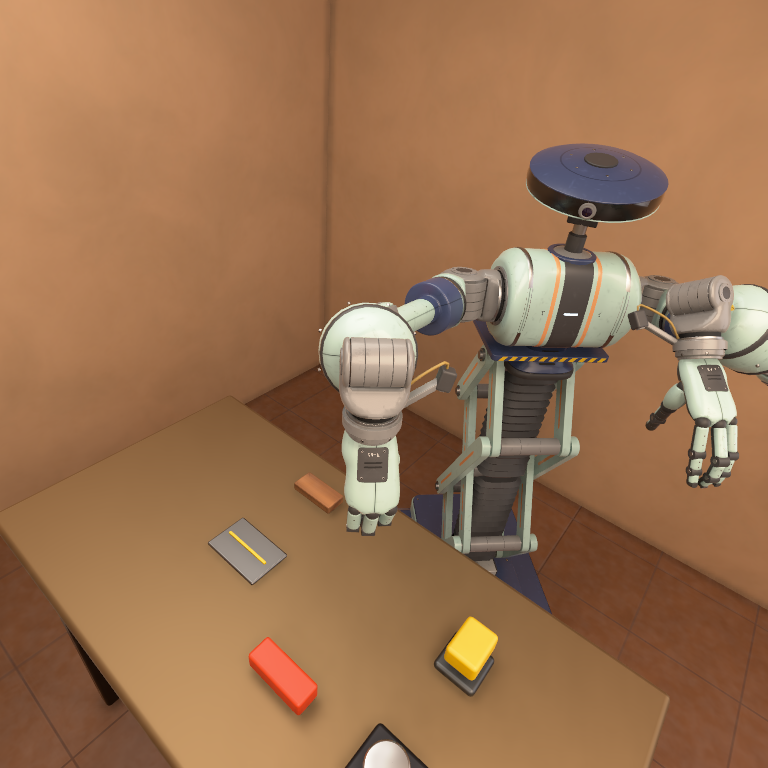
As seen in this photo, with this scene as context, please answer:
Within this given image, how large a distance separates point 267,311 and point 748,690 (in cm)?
242.5

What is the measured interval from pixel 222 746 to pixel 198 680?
0.108m

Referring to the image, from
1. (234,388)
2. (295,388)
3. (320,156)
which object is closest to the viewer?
(320,156)

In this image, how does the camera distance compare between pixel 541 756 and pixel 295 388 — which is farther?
pixel 295 388

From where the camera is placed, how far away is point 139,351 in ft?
6.756

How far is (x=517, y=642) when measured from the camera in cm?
91.0

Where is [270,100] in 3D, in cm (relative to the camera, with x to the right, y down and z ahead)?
(-45.8, -114.5, 204.0)

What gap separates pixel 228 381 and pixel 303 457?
1417 mm

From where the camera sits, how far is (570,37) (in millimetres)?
1589

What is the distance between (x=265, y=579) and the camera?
3.175 feet

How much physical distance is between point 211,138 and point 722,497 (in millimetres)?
2342

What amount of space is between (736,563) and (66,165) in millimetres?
2749

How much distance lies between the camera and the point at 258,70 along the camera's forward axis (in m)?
1.945

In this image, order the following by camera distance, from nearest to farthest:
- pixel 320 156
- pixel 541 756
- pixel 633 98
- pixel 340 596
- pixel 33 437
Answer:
pixel 541 756, pixel 340 596, pixel 633 98, pixel 33 437, pixel 320 156

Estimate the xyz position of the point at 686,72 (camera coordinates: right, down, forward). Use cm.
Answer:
(86.6, -89.2, 144.6)

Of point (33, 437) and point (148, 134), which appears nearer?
point (148, 134)

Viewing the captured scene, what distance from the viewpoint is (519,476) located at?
1.515 metres

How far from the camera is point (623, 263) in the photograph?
3.501 ft

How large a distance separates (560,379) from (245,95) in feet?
5.367

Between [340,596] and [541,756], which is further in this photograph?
[340,596]

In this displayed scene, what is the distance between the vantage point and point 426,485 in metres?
2.321

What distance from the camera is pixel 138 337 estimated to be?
2.029m

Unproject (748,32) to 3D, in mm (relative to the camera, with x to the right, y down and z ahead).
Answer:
(962, -928, 1334)
